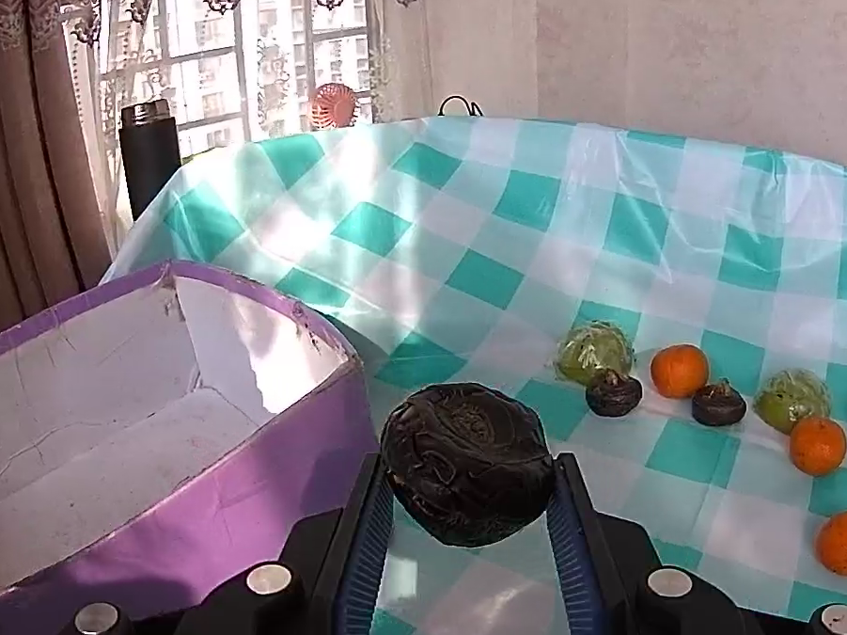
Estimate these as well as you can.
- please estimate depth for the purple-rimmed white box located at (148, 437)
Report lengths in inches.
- Its depth is about 15.6 in.
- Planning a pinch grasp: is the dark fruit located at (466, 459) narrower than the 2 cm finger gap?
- no
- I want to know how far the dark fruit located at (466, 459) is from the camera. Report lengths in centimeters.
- The camera is 10.9 cm from the dark fruit located at (466, 459).
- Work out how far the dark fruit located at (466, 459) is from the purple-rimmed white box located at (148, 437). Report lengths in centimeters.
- It's about 38.5 cm.
